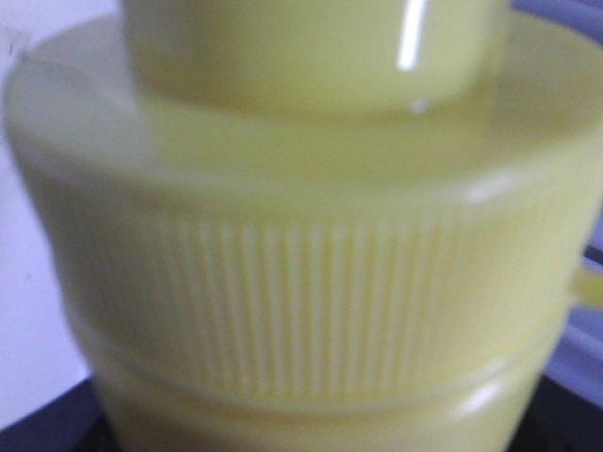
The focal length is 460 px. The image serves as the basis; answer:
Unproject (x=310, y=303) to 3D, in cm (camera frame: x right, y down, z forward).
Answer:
(0.2, 1.8, 9.3)

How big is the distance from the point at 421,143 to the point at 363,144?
1.70 inches

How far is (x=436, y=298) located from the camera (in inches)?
3.76

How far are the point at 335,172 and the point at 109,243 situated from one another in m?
0.058

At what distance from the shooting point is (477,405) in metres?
0.071

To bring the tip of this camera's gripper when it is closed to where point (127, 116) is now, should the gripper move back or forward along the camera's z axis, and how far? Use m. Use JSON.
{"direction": "forward", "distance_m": 0.025}

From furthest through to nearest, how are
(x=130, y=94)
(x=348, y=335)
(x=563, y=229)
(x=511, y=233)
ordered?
(x=563, y=229), (x=130, y=94), (x=511, y=233), (x=348, y=335)

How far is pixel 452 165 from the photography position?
5.75 inches

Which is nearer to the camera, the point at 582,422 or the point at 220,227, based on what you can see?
the point at 582,422

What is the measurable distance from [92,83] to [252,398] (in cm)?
12.0

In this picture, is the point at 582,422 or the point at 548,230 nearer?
the point at 582,422

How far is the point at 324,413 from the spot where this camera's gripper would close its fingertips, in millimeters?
29

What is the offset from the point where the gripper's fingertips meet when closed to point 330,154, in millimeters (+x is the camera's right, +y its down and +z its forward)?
(5, -48, 3)

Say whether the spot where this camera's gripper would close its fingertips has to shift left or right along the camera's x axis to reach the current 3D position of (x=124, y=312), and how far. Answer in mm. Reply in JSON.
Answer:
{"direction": "left", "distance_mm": 44}

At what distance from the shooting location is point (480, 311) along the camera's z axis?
10.6 centimetres

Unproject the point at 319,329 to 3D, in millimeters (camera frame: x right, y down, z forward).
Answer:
(4, 23, 92)

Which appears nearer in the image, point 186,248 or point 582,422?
point 582,422

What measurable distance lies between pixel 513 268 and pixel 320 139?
64 millimetres

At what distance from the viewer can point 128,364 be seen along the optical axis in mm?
102

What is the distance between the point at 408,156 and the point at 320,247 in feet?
0.226

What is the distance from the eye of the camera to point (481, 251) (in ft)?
0.380

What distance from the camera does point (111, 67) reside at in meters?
0.167

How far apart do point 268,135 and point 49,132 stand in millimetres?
76

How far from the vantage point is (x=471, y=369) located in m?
0.085

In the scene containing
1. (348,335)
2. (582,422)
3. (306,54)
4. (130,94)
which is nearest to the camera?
(582,422)

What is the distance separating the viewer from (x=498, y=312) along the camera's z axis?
115mm

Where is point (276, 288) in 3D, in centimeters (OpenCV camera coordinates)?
(-0.4, 1.5, 9.3)
